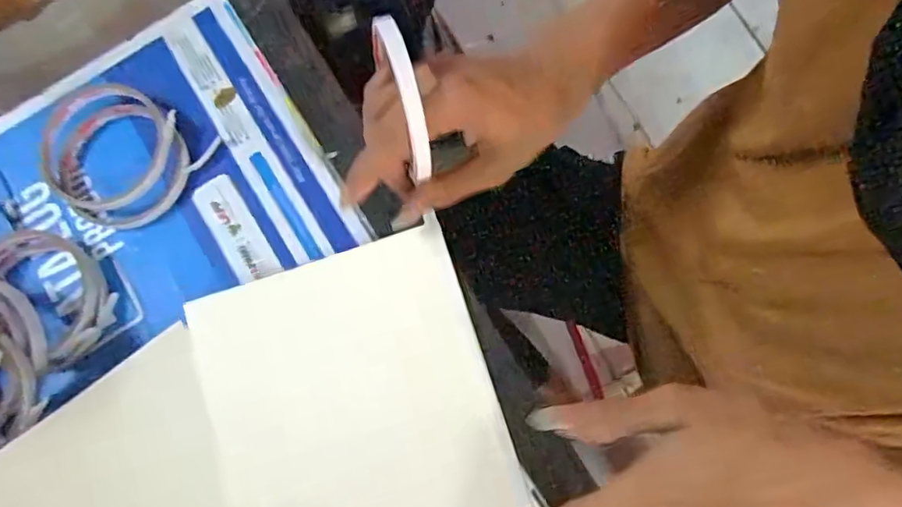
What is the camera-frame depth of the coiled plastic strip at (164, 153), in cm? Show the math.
Opposite edges: (51, 113), (182, 195)
Physical span across the line of sight ≈ 9.8 cm
Span in the image = sqrt((182 - 51)^2 + (195 - 113)^2) = 155 px
Focal length ≈ 570 px
Depth = focal length * physical span / span in the image = 570 * 9.8 / 155 = 36.0 cm
